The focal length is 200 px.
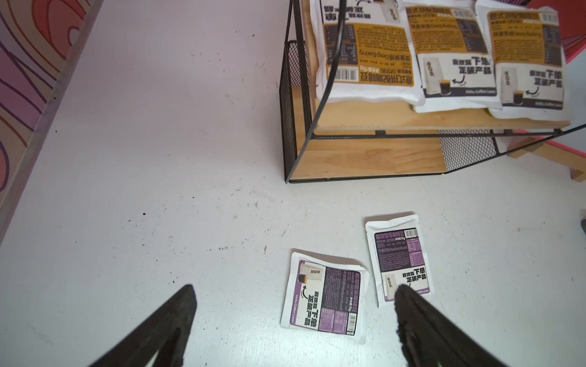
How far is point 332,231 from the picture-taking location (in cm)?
32.6

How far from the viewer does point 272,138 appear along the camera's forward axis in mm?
340

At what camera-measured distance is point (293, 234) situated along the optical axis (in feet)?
1.03

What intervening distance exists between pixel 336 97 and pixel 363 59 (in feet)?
0.13

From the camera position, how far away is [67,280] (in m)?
0.26

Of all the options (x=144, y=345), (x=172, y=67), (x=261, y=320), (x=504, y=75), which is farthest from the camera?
(x=172, y=67)

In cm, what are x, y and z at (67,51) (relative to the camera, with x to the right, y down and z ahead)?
(-39.9, -21.2, 36.0)

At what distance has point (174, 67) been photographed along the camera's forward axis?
1.117ft

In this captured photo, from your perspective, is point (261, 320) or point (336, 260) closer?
point (261, 320)

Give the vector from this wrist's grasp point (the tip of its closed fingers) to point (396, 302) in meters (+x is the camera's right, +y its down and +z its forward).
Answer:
(0.048, 0.003, 0.000)

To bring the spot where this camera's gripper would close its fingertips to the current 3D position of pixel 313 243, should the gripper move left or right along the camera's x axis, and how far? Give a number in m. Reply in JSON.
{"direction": "right", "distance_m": 0.031}

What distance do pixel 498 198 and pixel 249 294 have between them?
47.7 centimetres

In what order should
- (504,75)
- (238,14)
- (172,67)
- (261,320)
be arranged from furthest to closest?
1. (238,14)
2. (172,67)
3. (261,320)
4. (504,75)

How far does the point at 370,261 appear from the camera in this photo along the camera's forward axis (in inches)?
12.74

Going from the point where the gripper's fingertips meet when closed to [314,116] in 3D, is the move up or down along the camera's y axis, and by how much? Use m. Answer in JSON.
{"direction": "up", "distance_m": 0.102}

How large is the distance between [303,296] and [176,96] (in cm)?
34.8

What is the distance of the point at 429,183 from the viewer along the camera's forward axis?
0.37 metres

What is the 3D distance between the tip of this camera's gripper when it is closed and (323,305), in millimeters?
227

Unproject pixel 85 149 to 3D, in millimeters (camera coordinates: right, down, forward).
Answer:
(-299, -42, 293)

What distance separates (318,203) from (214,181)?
6.48 inches

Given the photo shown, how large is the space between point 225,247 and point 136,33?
0.36m

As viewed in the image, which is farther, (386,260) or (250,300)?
(386,260)

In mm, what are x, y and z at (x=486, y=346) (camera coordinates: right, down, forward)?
(306, 245, 324)

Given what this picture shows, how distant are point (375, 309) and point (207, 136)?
359mm

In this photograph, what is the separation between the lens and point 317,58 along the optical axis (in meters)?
0.18

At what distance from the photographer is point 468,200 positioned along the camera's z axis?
0.38 metres
